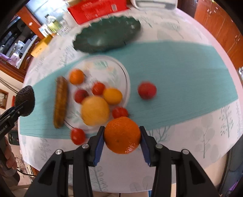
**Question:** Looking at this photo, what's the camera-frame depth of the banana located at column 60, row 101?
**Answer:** roughly 18.4cm

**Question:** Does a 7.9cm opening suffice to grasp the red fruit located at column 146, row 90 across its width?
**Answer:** yes

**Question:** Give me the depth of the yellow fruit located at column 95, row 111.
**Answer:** roughly 14.6cm

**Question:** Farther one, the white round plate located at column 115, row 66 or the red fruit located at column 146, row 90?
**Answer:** the white round plate

